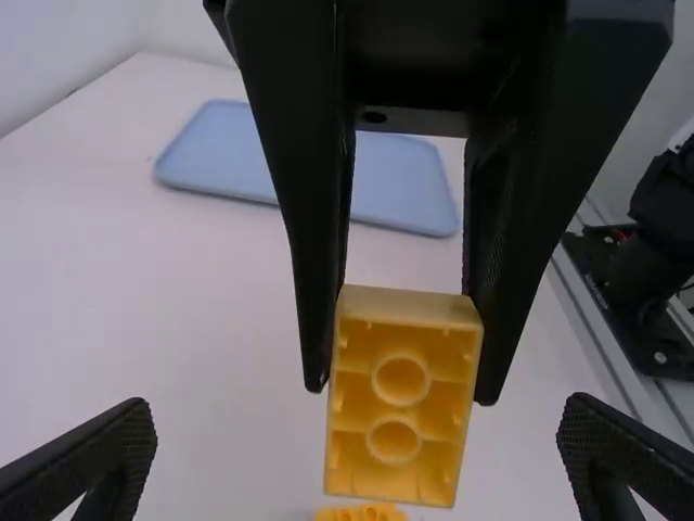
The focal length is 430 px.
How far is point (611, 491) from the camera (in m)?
0.081
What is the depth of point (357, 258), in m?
0.463
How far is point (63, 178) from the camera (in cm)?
46.0
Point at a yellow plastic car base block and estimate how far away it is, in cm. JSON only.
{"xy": [406, 352], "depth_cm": 8.9}
